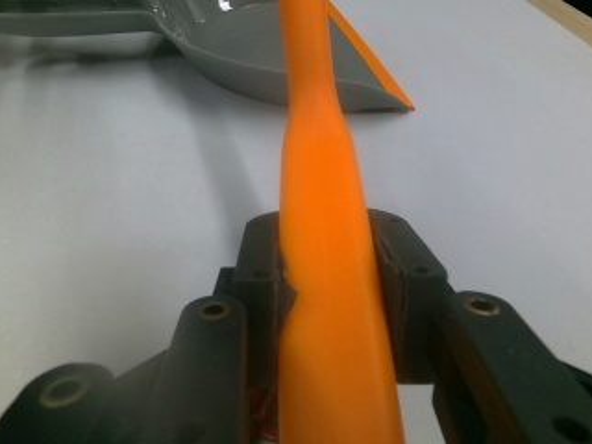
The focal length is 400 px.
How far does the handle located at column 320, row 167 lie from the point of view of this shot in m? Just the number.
0.09

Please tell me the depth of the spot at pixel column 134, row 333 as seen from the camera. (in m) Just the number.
0.14

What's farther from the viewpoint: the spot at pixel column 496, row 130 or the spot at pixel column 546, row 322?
spot at pixel column 496, row 130

